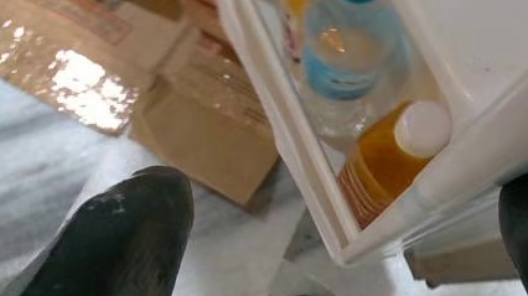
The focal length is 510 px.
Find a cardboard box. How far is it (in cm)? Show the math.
Pixel: (200, 117)
Edge pixels: (159, 80), (276, 159)
Size in pixels = sqrt((276 - 159)^2 + (159 - 80)^2) = 141 px
Physical size: about 22.1 cm
Distance from the camera = focal length * physical size / size in pixels = 510 * 22.1 / 141 = 79.9 cm
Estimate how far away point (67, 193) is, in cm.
73.2
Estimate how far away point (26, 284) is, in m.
0.060
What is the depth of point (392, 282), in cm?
70.5
